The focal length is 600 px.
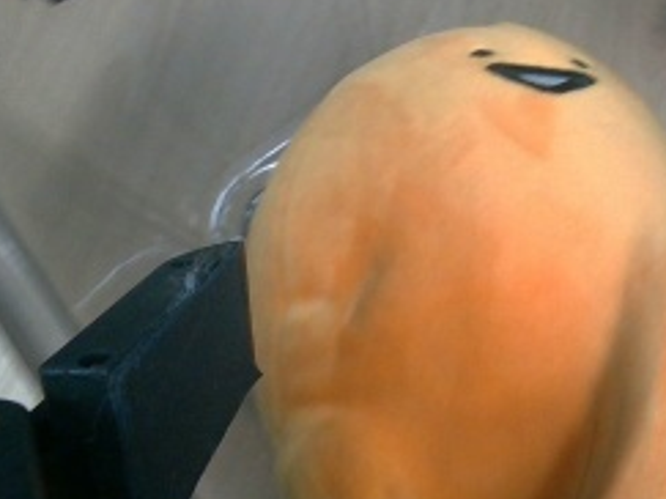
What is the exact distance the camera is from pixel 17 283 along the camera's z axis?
258 mm

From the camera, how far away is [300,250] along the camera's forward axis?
133mm

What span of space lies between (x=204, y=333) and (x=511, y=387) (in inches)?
2.29

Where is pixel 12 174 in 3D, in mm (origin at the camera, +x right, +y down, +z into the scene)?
(-131, -31, 273)

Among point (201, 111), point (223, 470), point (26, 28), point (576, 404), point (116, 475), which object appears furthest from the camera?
point (26, 28)

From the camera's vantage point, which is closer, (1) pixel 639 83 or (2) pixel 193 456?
(2) pixel 193 456

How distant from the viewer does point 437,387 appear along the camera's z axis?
11.5 centimetres

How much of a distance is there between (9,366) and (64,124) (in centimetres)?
10.2

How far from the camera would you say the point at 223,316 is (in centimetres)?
9.5

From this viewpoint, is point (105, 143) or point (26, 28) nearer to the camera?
point (105, 143)

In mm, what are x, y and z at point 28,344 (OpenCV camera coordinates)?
(-114, 36, 249)

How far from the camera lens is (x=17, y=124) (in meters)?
0.280

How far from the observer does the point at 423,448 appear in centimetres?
11.5

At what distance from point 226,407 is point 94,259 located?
0.179 m

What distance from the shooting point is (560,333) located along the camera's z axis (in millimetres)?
109

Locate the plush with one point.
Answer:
(483, 300)

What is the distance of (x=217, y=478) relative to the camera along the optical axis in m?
0.222

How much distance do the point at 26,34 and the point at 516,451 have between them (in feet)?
0.935
